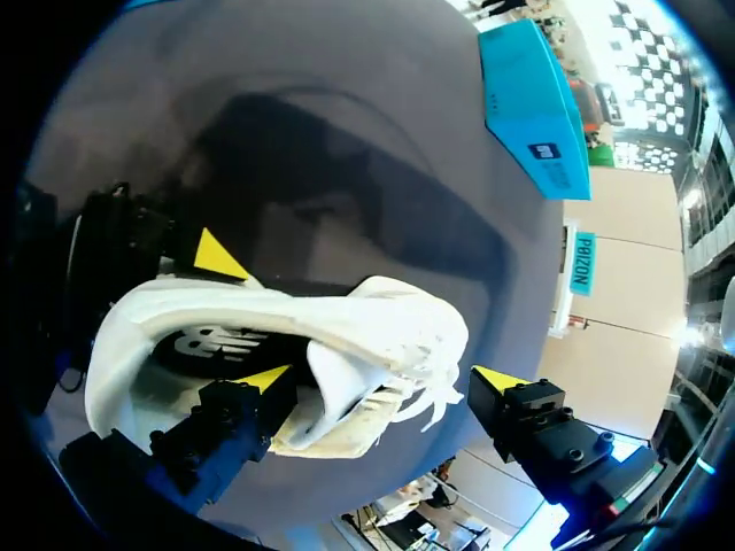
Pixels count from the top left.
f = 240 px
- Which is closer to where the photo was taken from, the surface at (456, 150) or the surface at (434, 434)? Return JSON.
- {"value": "surface at (456, 150)"}
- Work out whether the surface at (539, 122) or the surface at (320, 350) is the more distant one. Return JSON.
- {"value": "surface at (539, 122)"}
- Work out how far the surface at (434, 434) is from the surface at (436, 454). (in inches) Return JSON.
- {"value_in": 3.1}
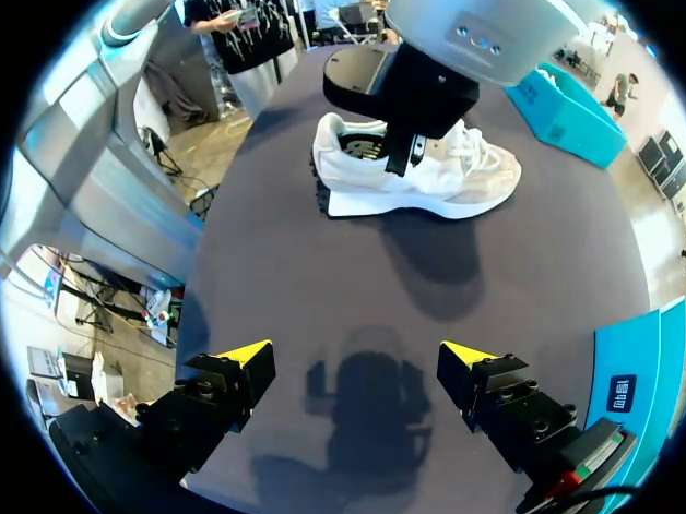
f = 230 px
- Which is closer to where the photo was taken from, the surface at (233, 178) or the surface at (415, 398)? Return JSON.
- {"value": "surface at (415, 398)"}
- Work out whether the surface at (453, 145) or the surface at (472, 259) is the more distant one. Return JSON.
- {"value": "surface at (472, 259)"}
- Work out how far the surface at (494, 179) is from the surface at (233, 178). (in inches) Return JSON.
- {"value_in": 16.3}
